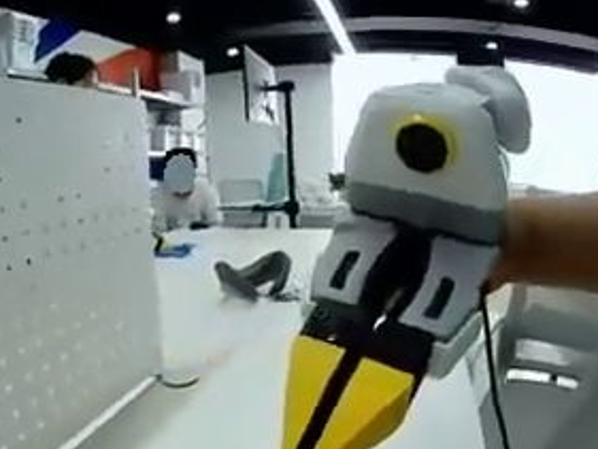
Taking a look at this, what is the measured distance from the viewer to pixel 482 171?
18.3 cm

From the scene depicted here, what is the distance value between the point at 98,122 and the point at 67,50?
12.534 ft

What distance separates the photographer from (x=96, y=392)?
0.440 meters

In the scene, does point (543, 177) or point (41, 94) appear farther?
point (543, 177)

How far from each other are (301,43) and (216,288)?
524.1 cm

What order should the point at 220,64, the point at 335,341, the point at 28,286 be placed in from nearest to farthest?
the point at 335,341
the point at 28,286
the point at 220,64

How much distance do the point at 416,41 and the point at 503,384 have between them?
17.403 ft

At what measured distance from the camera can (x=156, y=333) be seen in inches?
22.58

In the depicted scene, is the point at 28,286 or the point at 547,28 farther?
the point at 547,28

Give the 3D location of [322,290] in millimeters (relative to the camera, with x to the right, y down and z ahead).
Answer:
(10, 27, 186)

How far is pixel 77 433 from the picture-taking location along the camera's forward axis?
1.311 ft

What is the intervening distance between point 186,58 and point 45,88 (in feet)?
16.775

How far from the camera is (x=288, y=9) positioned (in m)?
4.655

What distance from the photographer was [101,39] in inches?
154.75

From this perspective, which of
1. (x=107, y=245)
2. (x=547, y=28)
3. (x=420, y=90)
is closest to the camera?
(x=420, y=90)

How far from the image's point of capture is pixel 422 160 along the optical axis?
0.189 m

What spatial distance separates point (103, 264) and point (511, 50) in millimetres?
5917

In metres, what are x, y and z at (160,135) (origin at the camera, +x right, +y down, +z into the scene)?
(-1.284, -0.887, 4.114)

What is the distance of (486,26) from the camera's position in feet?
14.744

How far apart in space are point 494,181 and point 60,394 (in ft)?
1.384

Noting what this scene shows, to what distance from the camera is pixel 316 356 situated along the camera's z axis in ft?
0.521

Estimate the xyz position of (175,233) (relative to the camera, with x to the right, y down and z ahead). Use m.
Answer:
(-0.572, 0.031, 2.052)

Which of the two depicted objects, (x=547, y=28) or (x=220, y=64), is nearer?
(x=547, y=28)
